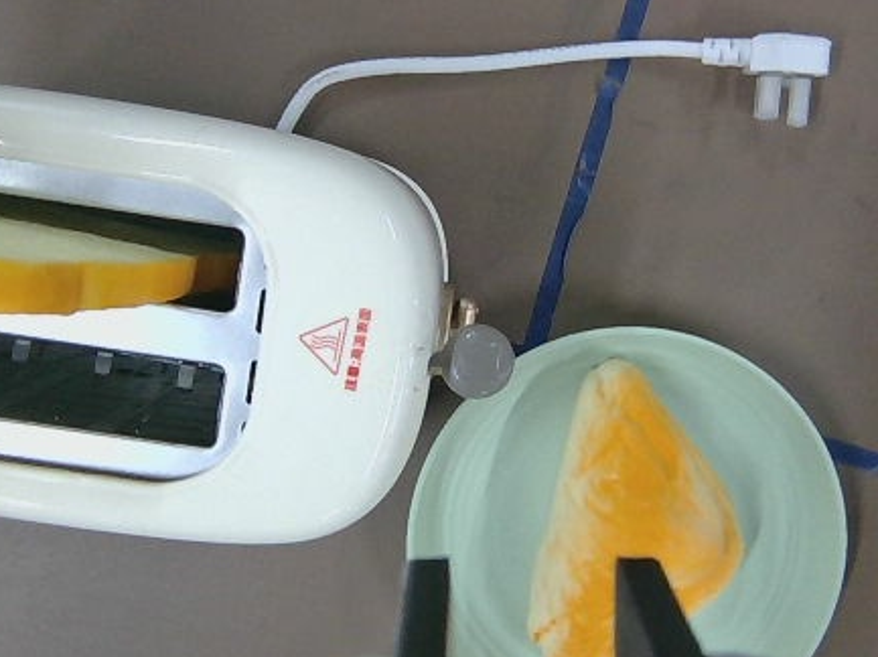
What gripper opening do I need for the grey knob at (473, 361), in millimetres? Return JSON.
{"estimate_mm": 24}

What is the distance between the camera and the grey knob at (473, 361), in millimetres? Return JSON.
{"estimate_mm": 304}

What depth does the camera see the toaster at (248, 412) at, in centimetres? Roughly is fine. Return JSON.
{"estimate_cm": 28}

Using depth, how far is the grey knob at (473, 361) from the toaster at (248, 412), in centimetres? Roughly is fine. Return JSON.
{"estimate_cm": 7}

